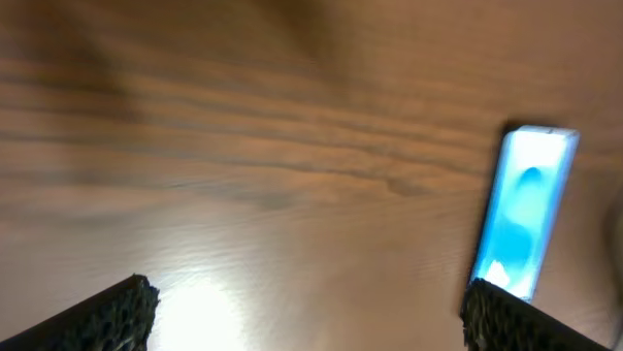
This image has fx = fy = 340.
Q: Which one's nearer, the phone located at (x=521, y=213) or point (x=313, y=65)?
A: point (x=313, y=65)
Q: Which is more close to camera, point (x=532, y=86) or point (x=53, y=223)?
A: point (x=53, y=223)
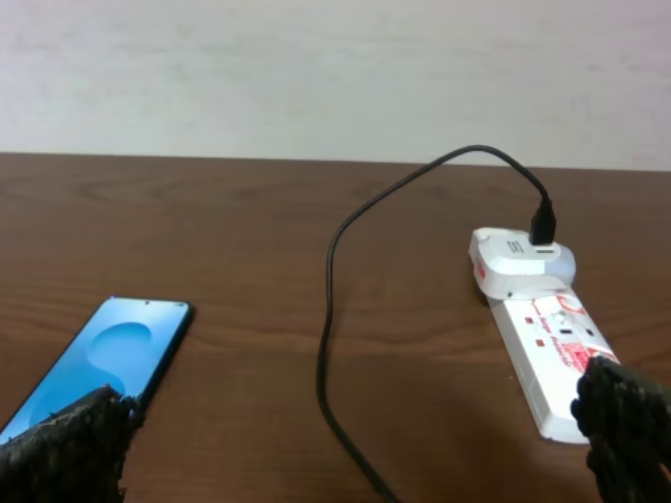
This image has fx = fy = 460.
Q: Which one's nearer, point (x=618, y=336) or point (x=635, y=143)?
A: point (x=618, y=336)
Q: Which is more close to camera, point (x=378, y=452) or point (x=590, y=394)?
A: point (x=590, y=394)
